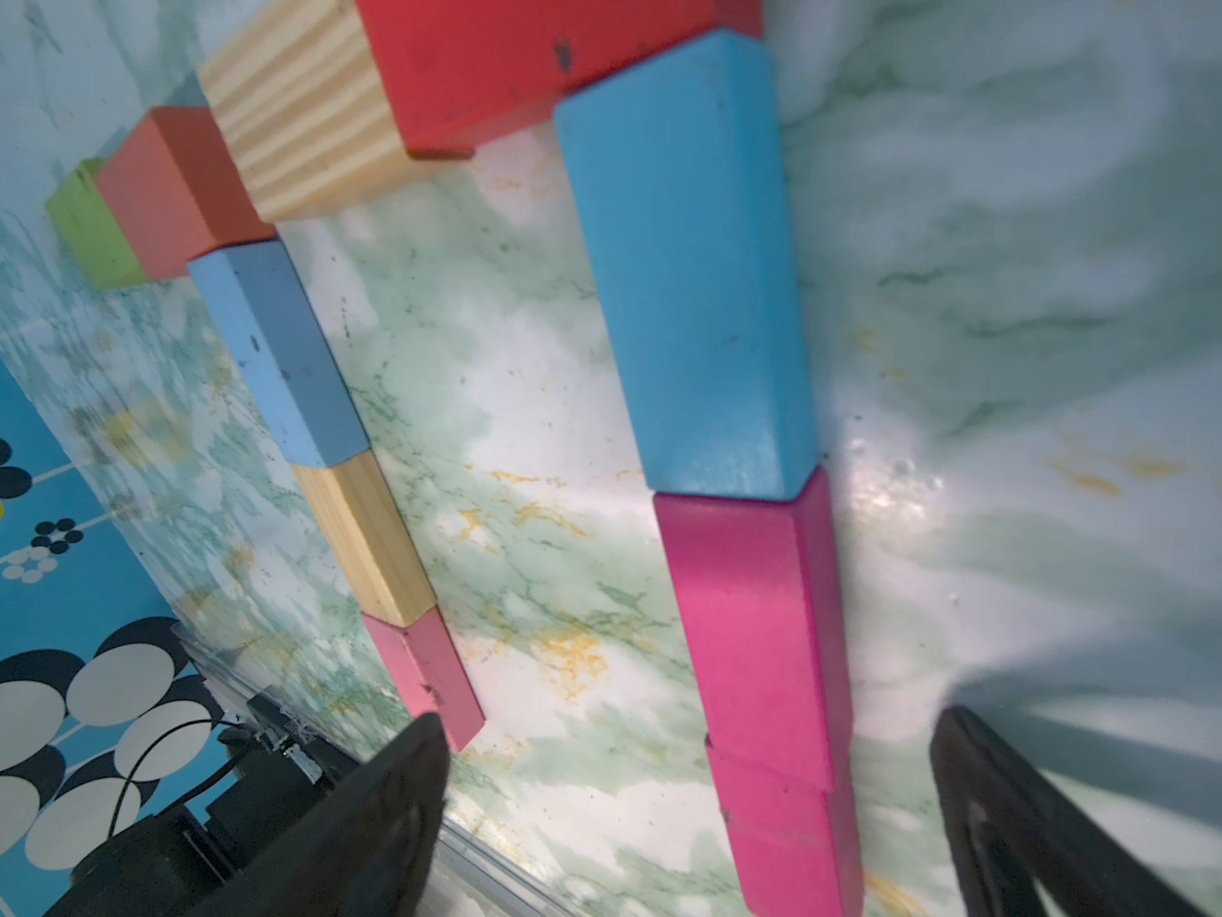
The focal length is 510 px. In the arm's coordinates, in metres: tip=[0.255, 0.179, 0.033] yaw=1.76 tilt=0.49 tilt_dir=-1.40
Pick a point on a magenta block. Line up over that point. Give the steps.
Magenta block: pixel (752, 555)
Where the gripper would land: (703, 696)
Offset right in the picture: about 0.009 m
Offset up in the picture: about 0.037 m
Picture right, in the arm's axes = (cos(yaw), sin(yaw)) = (cos(1.76), sin(1.76)) = (-0.188, 0.982)
Picture up, in the arm's axes = (-sin(yaw), cos(yaw)) = (-0.982, -0.188)
Move = offset right * picture right + offset up * picture up = 0.009 * (-0.188, 0.982) + 0.037 * (-0.982, -0.188) = (-0.038, 0.002) m
Goal = tip + move = (0.255, 0.179) + (-0.038, 0.002) = (0.217, 0.181) m
Length of the move = sqrt((-0.038)^2 + 0.002^2) = 0.038 m
Lined up already (within 0.02 m)? 0.038 >= 0.02, so no
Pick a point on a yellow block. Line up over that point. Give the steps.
Yellow block: pixel (350, 498)
Where the gripper would land: (703, 696)
Offset right in the picture: about -0.122 m
Offset up in the picture: about 0.006 m
Picture right, in the arm's axes = (cos(yaw), sin(yaw)) = (cos(1.76), sin(1.76)) = (-0.188, 0.982)
Picture up, in the arm's axes = (-sin(yaw), cos(yaw)) = (-0.982, -0.188)
Move = offset right * picture right + offset up * picture up = -0.122 * (-0.188, 0.982) + 0.006 * (-0.982, -0.188) = (0.017, -0.121) m
Goal = tip + move = (0.255, 0.179) + (0.017, -0.121) = (0.272, 0.058) m
Length of the move = sqrt(0.017^2 + (-0.121)^2) = 0.122 m
Lined up already (within 0.02 m)? 0.122 >= 0.02, so no
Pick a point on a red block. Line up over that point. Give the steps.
Red block: pixel (172, 189)
Where the gripper would land: (703, 696)
Offset right in the picture: about -0.149 m
Offset up in the picture: about 0.085 m
Picture right, in the arm's axes = (cos(yaw), sin(yaw)) = (cos(1.76), sin(1.76)) = (-0.188, 0.982)
Picture up, in the arm's axes = (-sin(yaw), cos(yaw)) = (-0.982, -0.188)
Move = offset right * picture right + offset up * picture up = -0.149 * (-0.188, 0.982) + 0.085 * (-0.982, -0.188) = (-0.055, -0.162) m
Goal = tip + move = (0.255, 0.179) + (-0.055, -0.162) = (0.200, 0.017) m
Length of the move = sqrt((-0.055)^2 + (-0.162)^2) = 0.171 m
Lined up already (within 0.02 m)? 0.171 >= 0.02, so no
